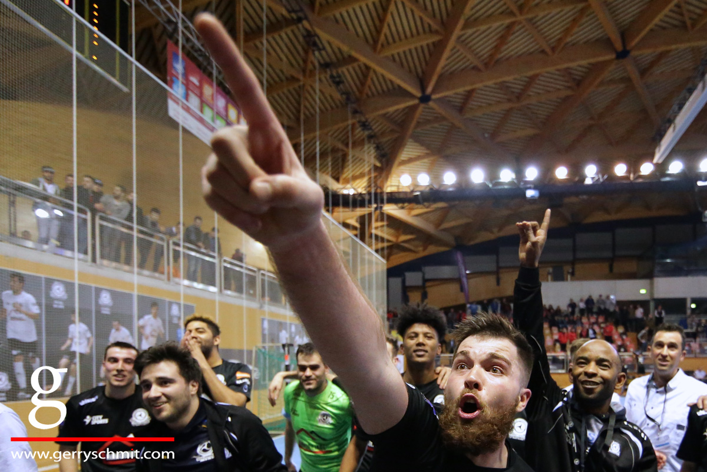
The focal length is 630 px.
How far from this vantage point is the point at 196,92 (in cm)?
883

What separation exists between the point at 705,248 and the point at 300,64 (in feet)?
76.0

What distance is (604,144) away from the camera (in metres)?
25.8

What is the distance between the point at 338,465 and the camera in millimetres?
5383

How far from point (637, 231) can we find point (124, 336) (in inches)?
1310

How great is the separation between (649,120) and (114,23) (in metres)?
22.6

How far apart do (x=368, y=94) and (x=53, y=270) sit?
50.9ft

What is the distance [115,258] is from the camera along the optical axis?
602 cm

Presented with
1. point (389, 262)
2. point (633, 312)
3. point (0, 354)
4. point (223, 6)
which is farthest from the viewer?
point (389, 262)

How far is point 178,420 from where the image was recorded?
3.73 metres

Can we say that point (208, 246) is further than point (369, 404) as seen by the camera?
Yes

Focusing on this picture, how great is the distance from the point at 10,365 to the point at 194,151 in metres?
3.92

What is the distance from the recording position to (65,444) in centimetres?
479

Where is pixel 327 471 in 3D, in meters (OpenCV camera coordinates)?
(-0.22, 1.99, 5.34)

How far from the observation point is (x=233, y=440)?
11.6 feet

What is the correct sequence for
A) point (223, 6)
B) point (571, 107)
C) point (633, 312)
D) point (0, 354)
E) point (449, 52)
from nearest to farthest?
point (0, 354), point (223, 6), point (449, 52), point (571, 107), point (633, 312)

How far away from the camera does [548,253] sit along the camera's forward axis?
34.2 metres

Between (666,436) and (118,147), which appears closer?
(666,436)

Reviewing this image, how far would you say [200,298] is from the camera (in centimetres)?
787

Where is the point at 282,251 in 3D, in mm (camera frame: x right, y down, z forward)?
(-124, 26, 1097)

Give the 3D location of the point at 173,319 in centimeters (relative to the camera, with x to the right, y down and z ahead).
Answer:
(-199, 92, 696)

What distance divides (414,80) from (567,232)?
64.9 feet

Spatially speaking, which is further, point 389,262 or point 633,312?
point 389,262
